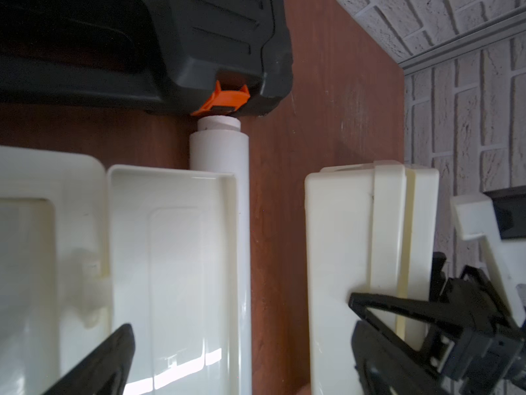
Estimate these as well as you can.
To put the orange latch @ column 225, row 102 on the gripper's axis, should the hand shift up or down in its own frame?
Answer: Move the gripper up.
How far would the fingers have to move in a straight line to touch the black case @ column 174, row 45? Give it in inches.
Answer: 5.9 inches.
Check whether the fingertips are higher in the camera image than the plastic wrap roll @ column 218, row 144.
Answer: No.
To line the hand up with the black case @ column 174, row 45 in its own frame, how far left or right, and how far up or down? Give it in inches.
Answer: Shift 1.7 inches to the left and 4.2 inches up.
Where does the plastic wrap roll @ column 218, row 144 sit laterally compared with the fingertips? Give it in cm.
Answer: Looks like 2.3 centimetres to the left.
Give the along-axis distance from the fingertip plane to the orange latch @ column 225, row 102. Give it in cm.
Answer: 12.8 centimetres ahead.
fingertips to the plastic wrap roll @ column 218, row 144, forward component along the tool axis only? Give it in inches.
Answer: 4.7 inches forward.
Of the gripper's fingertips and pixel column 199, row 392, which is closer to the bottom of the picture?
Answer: Pixel column 199, row 392 is nearer the bottom of the picture than the gripper's fingertips.
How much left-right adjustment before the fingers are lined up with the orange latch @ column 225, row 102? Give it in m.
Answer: Just about 0.017 metres to the left.
